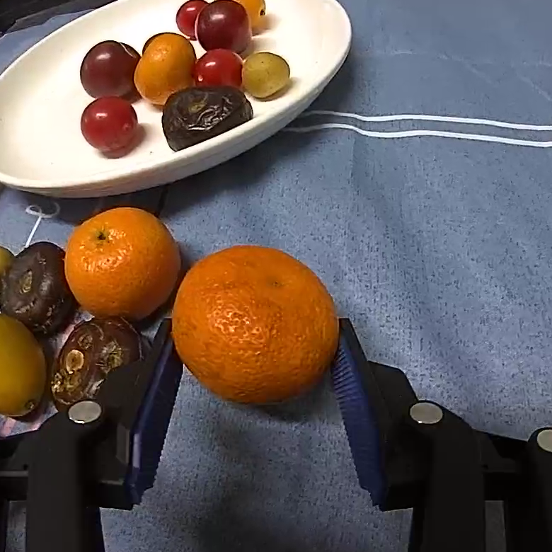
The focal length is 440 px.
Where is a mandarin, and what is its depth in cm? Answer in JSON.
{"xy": [253, 314], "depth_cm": 10.1}
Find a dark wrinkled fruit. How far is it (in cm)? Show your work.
Location: (197, 113)
Edges: (162, 128), (244, 94)
Size in the image = √((244 - 162)² + (128 - 94)²) = 89 px
Physical size ≈ 4.3 cm
Depth = focal length · physical size / size in the image = 440 · 4.3 / 89 = 21.3 cm
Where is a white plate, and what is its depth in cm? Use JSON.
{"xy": [28, 142], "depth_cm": 25.5}
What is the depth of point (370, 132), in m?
0.211
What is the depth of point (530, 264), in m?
0.146
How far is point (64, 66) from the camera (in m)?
0.315
